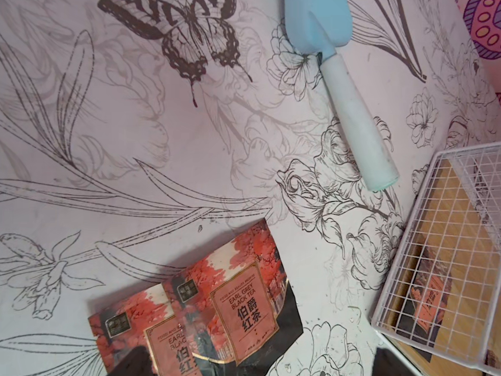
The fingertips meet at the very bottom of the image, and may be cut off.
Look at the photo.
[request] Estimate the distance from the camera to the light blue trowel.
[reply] ~22.5 centimeters
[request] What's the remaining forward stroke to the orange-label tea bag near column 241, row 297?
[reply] ~7.3 centimeters
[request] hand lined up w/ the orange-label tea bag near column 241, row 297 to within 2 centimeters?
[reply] no
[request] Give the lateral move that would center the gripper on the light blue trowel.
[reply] right: 4.3 centimeters
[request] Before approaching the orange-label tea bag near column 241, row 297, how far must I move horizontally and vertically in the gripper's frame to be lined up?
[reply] left: 1.4 centimeters / down: 4.4 centimeters
